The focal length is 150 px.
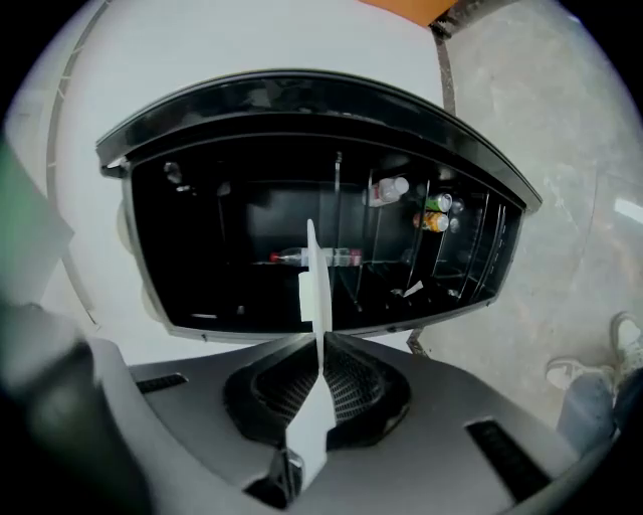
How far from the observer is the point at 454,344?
1.859 feet

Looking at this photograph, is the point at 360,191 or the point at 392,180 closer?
the point at 392,180

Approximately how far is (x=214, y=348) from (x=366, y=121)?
3.367 ft

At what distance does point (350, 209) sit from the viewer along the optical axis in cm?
49.1

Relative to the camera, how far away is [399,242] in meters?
0.55

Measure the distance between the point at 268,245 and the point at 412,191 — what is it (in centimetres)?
46.6

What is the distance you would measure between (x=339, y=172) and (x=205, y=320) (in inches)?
15.20

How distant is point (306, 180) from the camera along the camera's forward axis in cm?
44.5

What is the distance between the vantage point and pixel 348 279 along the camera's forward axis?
1.479ft

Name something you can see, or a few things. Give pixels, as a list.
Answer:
- plate (319, 301)

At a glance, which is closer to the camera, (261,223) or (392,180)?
(392,180)

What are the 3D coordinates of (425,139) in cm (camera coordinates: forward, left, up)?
(14.3, -13.2, 15.3)

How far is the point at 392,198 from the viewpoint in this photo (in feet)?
1.19

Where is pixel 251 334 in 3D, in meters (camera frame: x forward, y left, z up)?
(0.258, 0.135, -0.145)

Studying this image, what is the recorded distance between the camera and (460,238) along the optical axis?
0.43 m

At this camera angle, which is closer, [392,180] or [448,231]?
[392,180]

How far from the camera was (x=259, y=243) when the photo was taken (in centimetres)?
50.4

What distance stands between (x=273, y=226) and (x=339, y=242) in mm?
229
